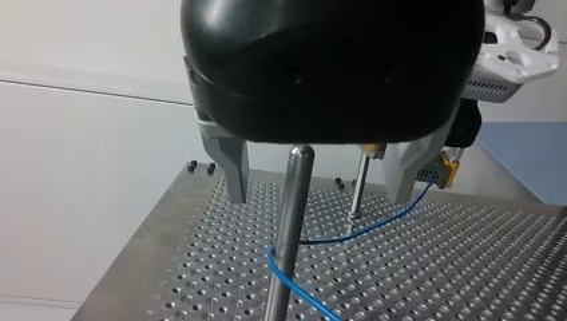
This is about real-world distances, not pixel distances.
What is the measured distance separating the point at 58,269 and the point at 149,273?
1.072 meters

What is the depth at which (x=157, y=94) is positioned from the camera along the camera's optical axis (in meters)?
1.107

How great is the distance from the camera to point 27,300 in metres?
1.250

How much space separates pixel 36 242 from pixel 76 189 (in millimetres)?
217

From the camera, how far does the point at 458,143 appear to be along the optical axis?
1.258 feet

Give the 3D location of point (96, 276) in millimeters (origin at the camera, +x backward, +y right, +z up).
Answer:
(-1245, -583, -314)

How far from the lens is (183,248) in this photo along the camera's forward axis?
400 millimetres

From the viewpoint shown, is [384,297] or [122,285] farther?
[384,297]

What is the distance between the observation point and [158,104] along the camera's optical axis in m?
1.104

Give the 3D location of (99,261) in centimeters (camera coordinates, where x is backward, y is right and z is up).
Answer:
(-123.1, -56.9, -26.6)

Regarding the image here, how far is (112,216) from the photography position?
3.907 ft

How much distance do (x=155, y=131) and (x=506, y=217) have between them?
2.881ft

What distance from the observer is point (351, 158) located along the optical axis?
1.165 metres

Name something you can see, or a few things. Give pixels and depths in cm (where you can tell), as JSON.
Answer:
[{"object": "blue cable", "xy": [375, 225]}, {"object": "upright metal post", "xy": [290, 221], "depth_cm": 19.1}]

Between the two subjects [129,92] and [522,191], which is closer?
[522,191]

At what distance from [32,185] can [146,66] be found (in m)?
0.465

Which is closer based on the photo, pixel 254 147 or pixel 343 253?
pixel 343 253

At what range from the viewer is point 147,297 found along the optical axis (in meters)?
0.318
